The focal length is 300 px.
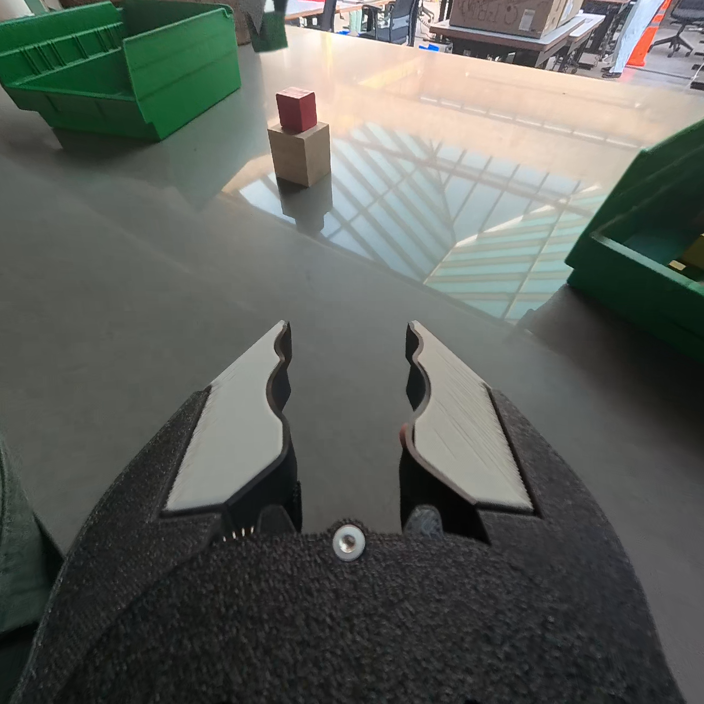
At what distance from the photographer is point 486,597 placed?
0.045 metres

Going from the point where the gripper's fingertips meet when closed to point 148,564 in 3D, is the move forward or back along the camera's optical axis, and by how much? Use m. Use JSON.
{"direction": "back", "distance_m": 0.101}

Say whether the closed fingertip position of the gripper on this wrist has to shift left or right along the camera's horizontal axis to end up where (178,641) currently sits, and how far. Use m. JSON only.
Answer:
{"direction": "left", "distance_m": 0.024}

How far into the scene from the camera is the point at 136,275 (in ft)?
0.865

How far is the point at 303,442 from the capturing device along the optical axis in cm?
18.1

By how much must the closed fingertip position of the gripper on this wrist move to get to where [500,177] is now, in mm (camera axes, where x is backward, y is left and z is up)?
(-223, -189, 207)

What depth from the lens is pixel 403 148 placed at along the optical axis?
0.421 metres

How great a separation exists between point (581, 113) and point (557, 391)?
0.591m

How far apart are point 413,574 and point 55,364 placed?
0.904 ft

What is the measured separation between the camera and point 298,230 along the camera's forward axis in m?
0.306

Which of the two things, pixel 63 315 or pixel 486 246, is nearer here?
pixel 63 315

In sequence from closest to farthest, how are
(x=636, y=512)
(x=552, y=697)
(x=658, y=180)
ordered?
(x=552, y=697), (x=636, y=512), (x=658, y=180)

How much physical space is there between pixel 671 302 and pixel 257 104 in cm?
63.6

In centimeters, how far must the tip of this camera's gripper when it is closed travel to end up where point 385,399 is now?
6.9

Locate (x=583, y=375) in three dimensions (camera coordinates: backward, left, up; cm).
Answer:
(-21.1, -16.5, -1.7)

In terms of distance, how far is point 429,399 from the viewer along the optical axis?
8.8 centimetres

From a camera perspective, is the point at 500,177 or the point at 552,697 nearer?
the point at 552,697

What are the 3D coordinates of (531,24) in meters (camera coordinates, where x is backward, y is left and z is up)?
(-1.755, -1.064, 1.944)

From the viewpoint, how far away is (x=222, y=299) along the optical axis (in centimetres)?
24.9

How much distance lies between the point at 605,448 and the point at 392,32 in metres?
4.889

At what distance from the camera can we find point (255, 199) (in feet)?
1.115

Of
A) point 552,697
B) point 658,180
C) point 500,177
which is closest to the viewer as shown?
point 552,697

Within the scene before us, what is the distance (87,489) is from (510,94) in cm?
83.0

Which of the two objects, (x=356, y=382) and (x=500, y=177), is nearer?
(x=356, y=382)

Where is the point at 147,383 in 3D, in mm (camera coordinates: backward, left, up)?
(-202, 140, -22)

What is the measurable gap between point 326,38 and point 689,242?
1.012 meters

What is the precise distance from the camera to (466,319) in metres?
0.239
